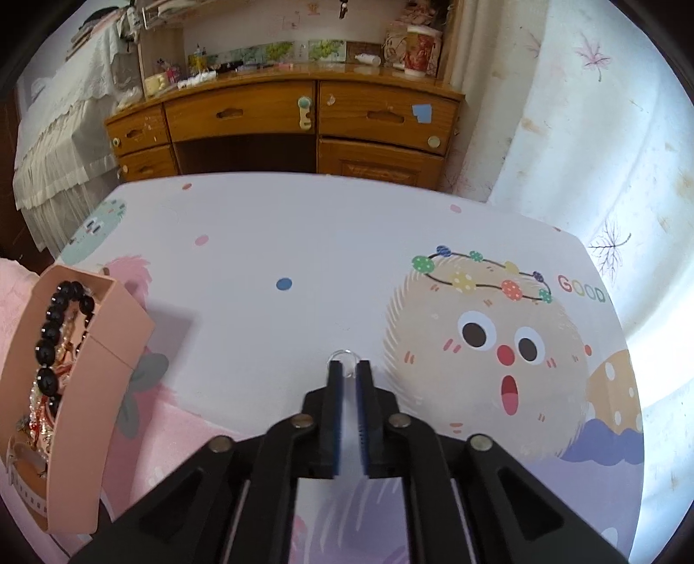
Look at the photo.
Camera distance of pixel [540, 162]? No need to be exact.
24 centimetres.
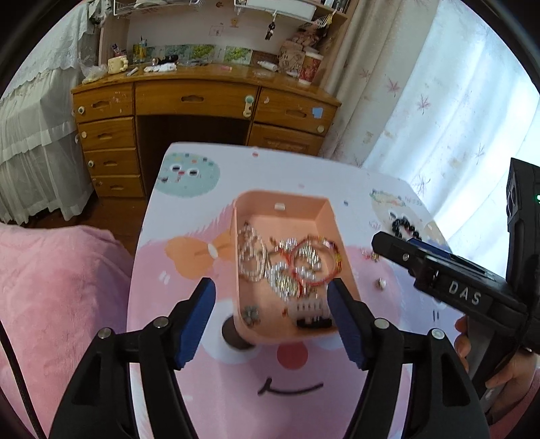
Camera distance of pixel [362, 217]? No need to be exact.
35 centimetres.
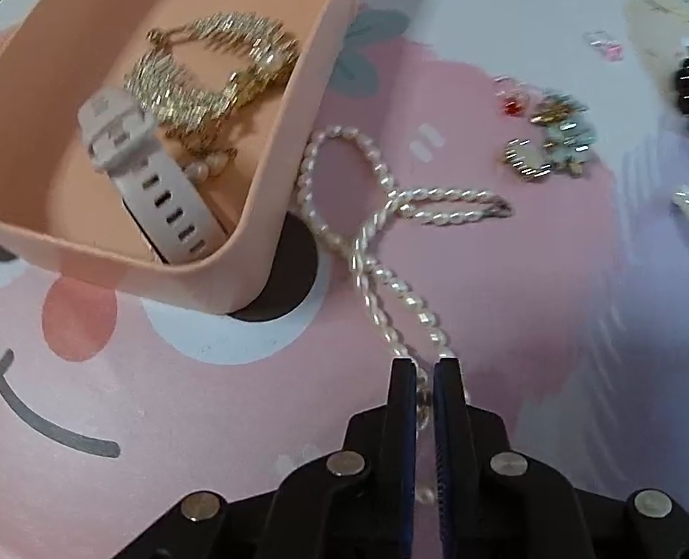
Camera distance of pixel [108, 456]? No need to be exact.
13 centimetres.
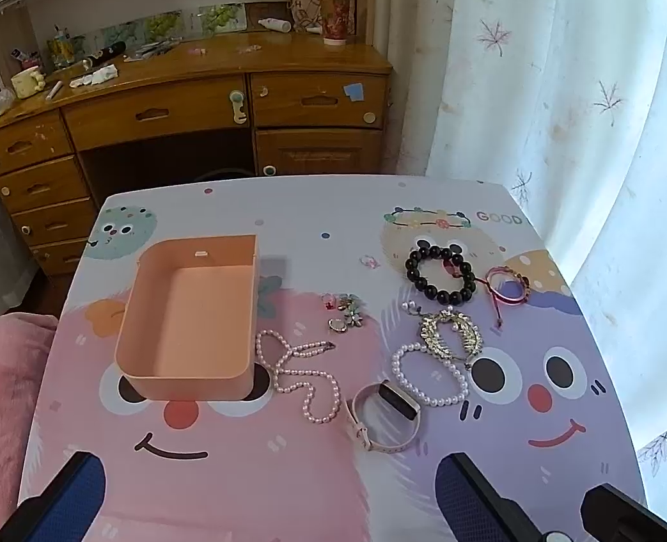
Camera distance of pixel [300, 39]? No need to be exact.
104 centimetres.
